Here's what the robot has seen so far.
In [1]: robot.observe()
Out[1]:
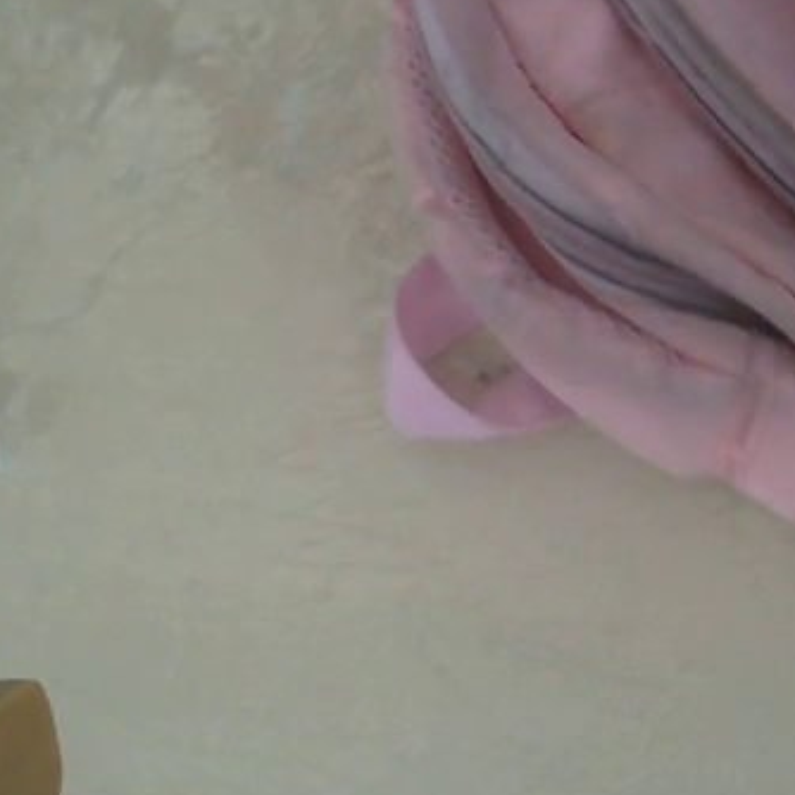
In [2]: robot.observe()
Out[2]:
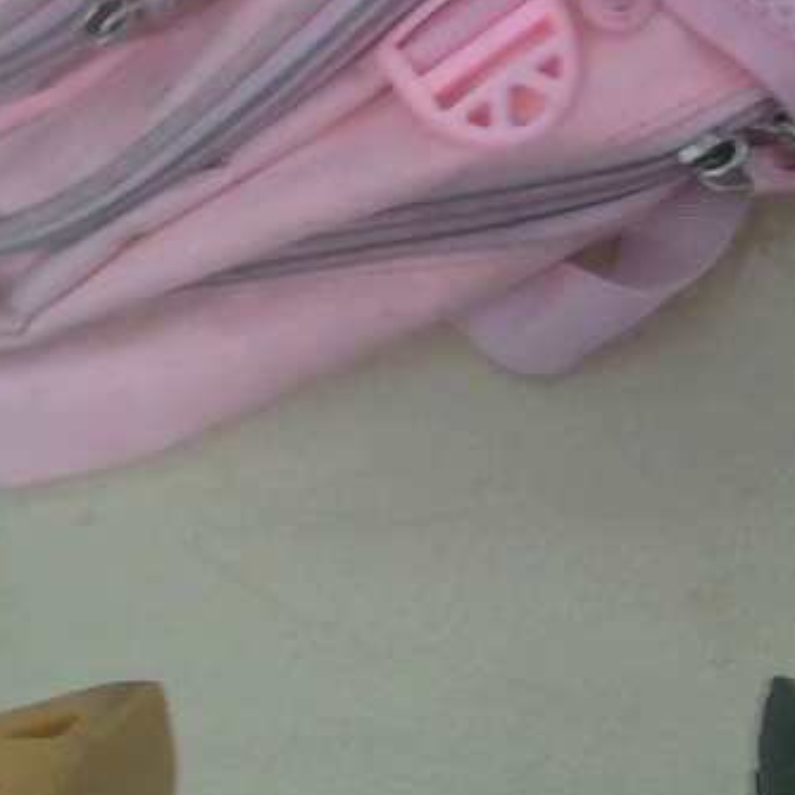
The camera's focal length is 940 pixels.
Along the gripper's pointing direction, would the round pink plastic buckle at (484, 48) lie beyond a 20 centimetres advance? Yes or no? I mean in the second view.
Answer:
No.
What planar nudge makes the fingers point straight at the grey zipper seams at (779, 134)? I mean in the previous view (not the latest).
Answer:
Right 6.2 centimetres, then up 3.3 centimetres.
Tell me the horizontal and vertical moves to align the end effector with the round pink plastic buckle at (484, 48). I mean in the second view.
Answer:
Right 0.2 centimetres, then up 5.2 centimetres.
